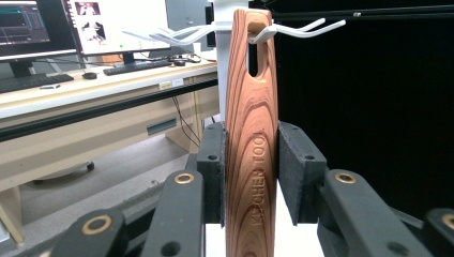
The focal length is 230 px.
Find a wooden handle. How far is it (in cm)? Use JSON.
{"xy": [251, 111], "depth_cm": 9.5}
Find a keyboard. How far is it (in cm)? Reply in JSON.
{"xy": [14, 84], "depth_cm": 133.6}
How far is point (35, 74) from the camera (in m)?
1.542
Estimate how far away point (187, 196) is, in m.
0.062
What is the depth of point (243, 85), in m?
0.096
